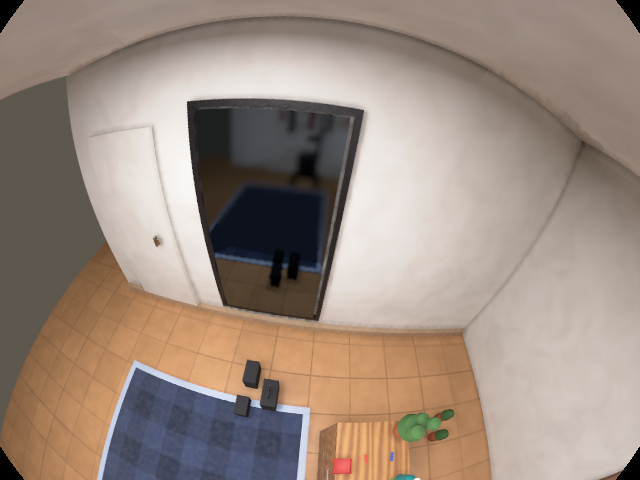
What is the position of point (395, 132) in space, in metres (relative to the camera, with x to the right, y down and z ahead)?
(0.440, -0.627, 1.189)

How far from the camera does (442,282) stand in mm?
1946

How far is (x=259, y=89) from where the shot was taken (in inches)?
42.17

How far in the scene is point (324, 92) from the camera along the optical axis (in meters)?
1.078

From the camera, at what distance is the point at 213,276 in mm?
2065

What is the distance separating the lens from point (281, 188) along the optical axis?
4.592 ft

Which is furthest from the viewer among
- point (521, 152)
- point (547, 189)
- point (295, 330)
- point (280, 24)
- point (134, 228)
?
point (295, 330)

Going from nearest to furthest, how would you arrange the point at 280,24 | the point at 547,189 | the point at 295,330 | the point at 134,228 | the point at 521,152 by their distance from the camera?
the point at 280,24 < the point at 521,152 < the point at 547,189 < the point at 134,228 < the point at 295,330

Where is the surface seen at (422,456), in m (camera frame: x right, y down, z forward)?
(0.974, 2.056, 1.325)

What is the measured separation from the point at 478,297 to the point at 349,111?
2321 millimetres

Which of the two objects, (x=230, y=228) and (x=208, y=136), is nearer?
(x=208, y=136)

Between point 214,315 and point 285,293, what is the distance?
1037 mm

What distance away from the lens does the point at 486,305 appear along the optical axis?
7.119 ft

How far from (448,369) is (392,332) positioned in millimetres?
872

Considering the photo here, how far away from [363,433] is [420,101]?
1.956 metres

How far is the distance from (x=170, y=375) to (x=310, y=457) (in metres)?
1.551

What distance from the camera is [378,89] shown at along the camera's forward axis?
1.043m

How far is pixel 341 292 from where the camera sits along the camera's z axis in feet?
6.816

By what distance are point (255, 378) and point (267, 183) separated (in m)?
1.622

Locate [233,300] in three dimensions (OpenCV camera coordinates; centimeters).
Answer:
(-88.6, 62.0, 218.3)

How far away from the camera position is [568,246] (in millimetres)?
1131

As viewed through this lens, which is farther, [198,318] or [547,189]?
[198,318]

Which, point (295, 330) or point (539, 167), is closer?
point (539, 167)
